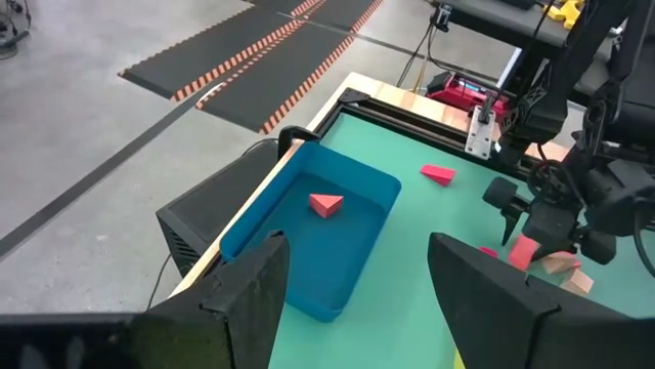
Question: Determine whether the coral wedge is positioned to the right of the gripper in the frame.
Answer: no

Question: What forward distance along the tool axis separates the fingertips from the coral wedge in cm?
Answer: 40.0 centimetres

